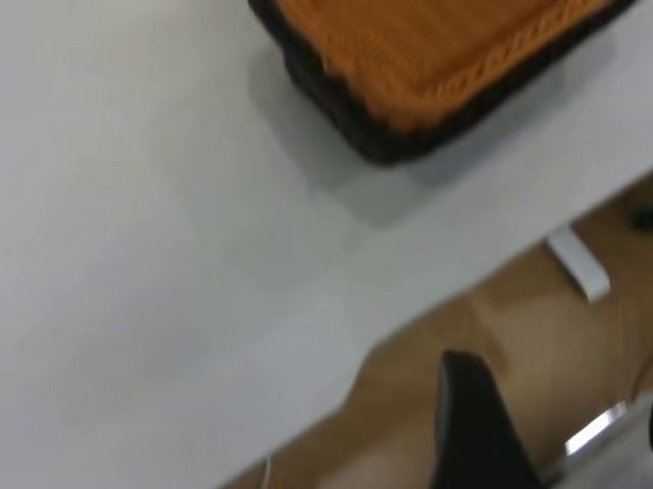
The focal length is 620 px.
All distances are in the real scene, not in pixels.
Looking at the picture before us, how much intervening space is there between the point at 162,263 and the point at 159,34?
0.222 m

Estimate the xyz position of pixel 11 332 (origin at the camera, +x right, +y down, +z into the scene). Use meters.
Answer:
(-0.237, 0.060, 0.465)

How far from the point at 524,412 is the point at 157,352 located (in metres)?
0.989

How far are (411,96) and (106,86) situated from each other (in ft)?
0.954

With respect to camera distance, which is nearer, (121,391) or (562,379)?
(121,391)

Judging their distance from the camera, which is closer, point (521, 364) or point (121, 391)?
point (121, 391)

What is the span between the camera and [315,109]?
547 millimetres

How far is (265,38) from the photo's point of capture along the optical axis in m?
0.571

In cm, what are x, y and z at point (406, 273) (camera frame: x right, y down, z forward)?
(5.8, 1.7, 49.7)

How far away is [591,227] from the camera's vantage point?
1.421 meters

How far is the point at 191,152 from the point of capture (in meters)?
0.527

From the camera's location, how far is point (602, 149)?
548 mm

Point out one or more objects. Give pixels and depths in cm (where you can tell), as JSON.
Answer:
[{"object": "brown basket", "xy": [429, 42], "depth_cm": 50.9}, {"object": "white bar", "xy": [579, 263], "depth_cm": 137.4}, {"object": "black basket", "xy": [337, 112]}]

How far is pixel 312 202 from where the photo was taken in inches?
20.31

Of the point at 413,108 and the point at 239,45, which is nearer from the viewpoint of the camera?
the point at 413,108

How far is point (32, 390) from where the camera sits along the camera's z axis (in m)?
0.451

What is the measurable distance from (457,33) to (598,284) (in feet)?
3.279

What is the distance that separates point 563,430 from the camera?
4.131ft
